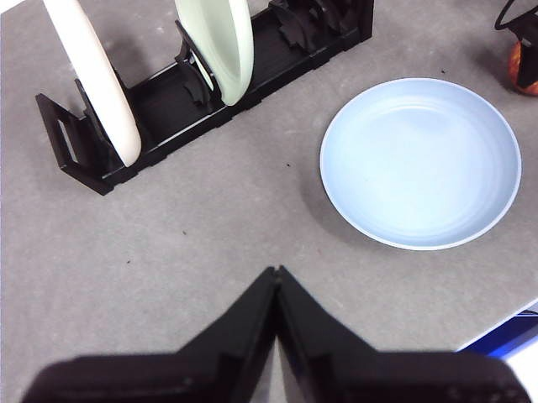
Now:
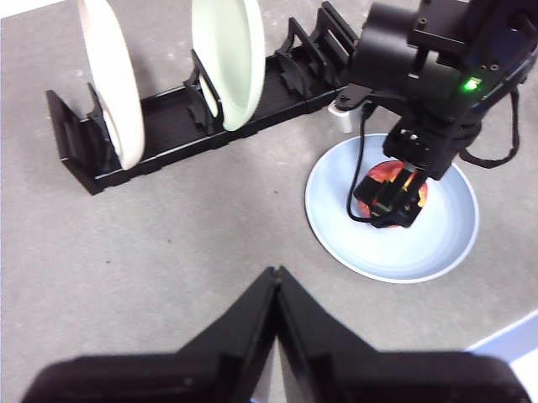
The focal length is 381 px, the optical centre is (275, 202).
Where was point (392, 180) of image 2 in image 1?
moved
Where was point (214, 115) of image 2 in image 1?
[212, 90]
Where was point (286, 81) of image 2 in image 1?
[285, 35]
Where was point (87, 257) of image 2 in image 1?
[108, 259]
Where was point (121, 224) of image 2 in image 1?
[135, 221]
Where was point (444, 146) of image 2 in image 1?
moved
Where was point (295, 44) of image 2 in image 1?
out of view
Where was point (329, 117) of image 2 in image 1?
[338, 69]
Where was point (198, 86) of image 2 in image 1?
[192, 60]
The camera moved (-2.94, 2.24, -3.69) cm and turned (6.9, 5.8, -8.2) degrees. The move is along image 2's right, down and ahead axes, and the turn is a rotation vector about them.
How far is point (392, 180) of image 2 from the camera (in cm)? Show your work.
In image 1: it moved, so can't triangulate
Estimated depth ≈ 40.5 cm
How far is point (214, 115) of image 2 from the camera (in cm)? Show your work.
In image 1: (212, 90)
Lens distortion: small
Without the rotation = (212, 90) rotated by (-6.9, -5.8, 8.2) degrees = (187, 126)
Disparity in x = 187 − 214 = -27 px
Pixels from centre = 187 − 275 = -88 px
Depth = (focal length × move right − pixels from centre × move ahead) ÷ disparity = (381 × (-2.94) − (-88) × (-3.69)) ÷ (-27) = (-1120.14 − 324.72) ÷ (-27) = -1444.86 ÷ (-27) = 53.5 cm
